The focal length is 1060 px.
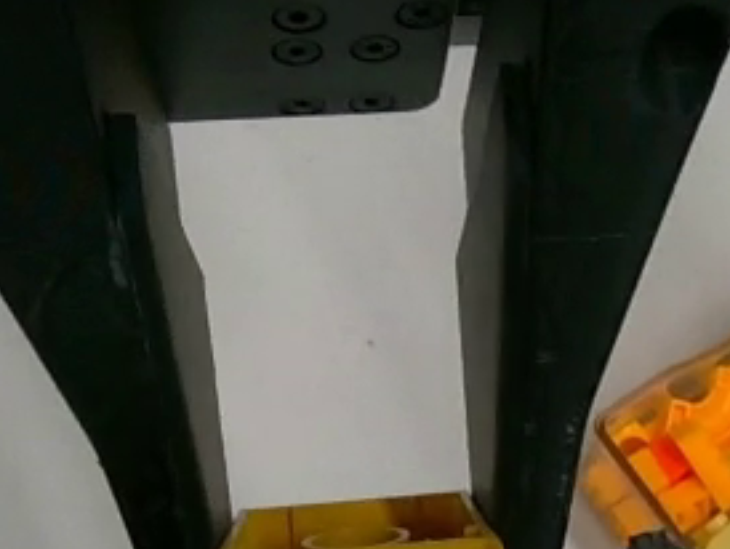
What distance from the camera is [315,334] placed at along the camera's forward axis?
1.393 ft

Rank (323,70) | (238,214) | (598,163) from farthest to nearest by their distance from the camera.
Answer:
1. (238,214)
2. (323,70)
3. (598,163)

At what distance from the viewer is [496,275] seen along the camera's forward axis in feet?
0.379

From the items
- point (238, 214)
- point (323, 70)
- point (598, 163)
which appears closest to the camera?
point (598, 163)

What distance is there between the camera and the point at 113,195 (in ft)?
0.324

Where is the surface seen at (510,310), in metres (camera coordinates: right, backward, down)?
(0.015, -0.110, 0.004)

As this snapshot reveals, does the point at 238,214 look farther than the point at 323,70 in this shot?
Yes

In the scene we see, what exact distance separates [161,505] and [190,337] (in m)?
0.019

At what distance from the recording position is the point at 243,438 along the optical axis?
1.329 ft

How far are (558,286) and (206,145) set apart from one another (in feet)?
1.214

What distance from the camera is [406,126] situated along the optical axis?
468mm

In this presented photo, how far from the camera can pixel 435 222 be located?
447mm

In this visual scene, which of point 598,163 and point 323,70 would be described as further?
point 323,70

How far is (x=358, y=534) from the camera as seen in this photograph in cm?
13.8

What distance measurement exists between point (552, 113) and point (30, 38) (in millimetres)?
45

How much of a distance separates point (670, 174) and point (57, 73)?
2.19 inches

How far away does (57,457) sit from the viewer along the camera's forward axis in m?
0.401

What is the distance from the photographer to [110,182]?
0.098 metres

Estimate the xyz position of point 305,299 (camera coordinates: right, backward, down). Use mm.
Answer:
(-24, -431, 11)

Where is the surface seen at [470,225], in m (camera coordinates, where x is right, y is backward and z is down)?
(0.014, -0.138, -0.006)

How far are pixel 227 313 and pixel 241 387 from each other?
32 millimetres

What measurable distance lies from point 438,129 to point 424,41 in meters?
0.327
